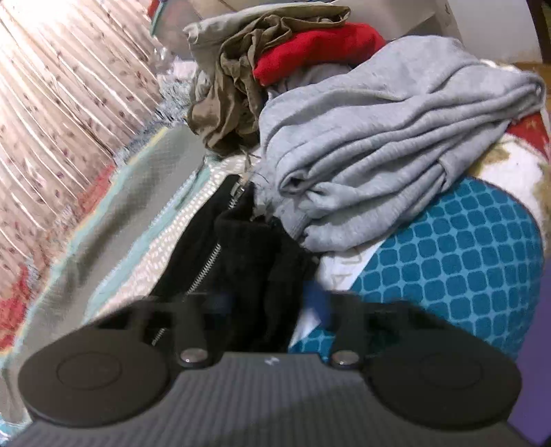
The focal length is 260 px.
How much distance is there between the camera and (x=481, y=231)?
0.113 m

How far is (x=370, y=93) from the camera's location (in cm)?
17.6

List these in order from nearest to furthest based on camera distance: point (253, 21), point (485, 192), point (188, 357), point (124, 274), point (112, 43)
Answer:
point (188, 357) < point (485, 192) < point (253, 21) < point (124, 274) < point (112, 43)

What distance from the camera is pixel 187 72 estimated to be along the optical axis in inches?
31.33

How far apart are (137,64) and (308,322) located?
4.481 feet

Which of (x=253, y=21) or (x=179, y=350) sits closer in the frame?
(x=179, y=350)

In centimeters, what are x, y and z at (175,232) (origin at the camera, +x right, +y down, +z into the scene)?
(-16.0, 1.9, 39.2)

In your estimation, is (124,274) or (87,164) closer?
(124,274)

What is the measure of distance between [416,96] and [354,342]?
0.177m

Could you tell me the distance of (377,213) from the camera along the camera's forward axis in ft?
0.496

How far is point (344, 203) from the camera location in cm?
15.3

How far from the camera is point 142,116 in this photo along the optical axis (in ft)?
3.569

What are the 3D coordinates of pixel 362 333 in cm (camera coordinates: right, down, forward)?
(2.5, 3.2, 6.5)

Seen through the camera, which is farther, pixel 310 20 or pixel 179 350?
pixel 310 20

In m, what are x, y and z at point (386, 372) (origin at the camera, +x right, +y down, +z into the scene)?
(0.026, 0.035, 0.048)

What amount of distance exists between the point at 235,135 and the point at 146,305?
1.051ft

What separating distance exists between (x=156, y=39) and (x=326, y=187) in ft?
4.406

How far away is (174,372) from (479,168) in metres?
0.203

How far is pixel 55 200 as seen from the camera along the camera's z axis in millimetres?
945

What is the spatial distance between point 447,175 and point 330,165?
7.7 centimetres

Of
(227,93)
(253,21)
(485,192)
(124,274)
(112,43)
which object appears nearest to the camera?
(485,192)

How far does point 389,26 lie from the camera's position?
285 millimetres

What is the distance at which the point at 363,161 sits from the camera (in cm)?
14.7
